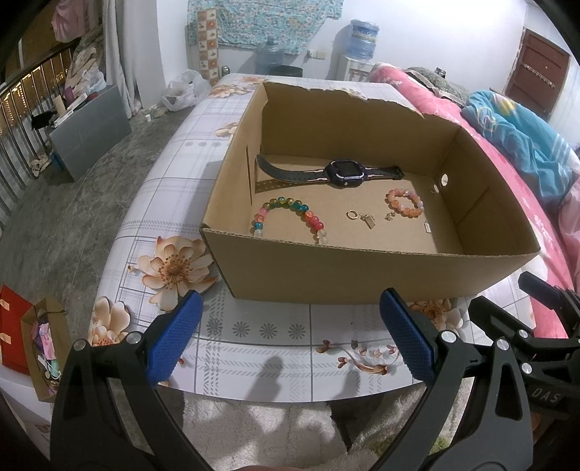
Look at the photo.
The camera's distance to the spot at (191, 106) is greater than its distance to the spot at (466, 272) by 1.218 meters.
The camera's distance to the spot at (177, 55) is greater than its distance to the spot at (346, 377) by 1.065 meters.
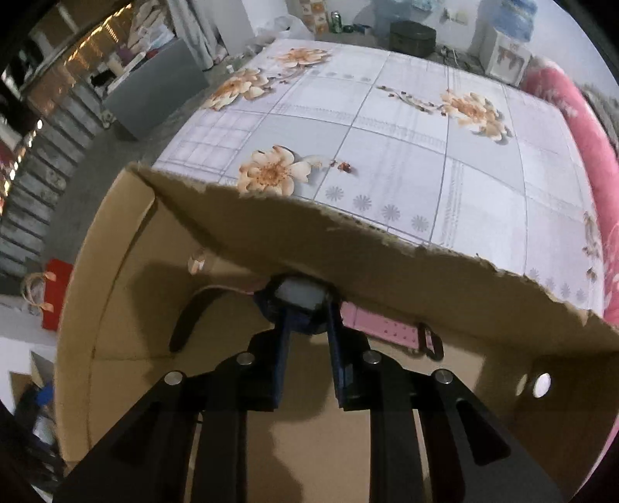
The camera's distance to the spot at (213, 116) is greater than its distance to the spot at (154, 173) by 0.168 meters.
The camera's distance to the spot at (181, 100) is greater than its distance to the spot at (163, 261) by 0.894 meters.
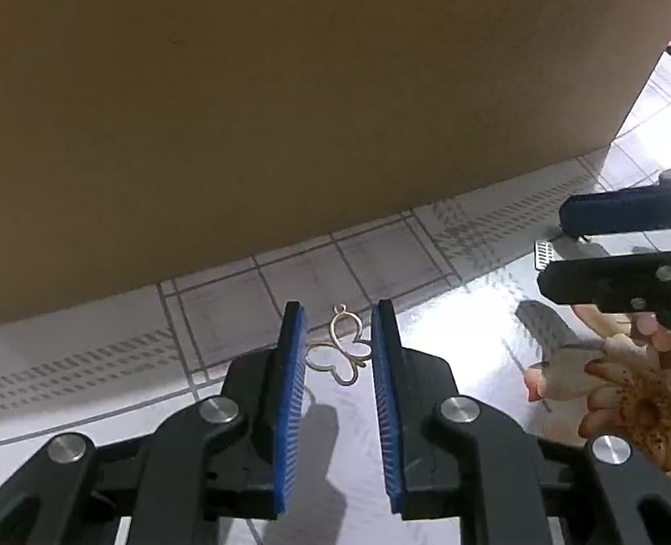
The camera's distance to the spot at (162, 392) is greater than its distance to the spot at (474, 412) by 0.062 meters.
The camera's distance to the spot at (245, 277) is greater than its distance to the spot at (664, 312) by 0.044 meters.
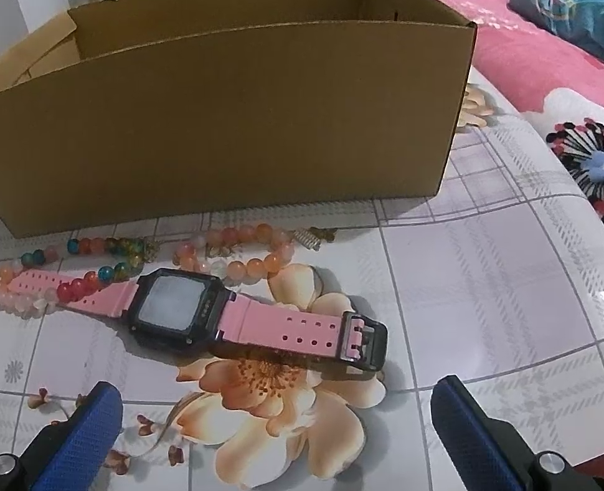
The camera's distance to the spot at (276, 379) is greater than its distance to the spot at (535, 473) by 0.100 meters.
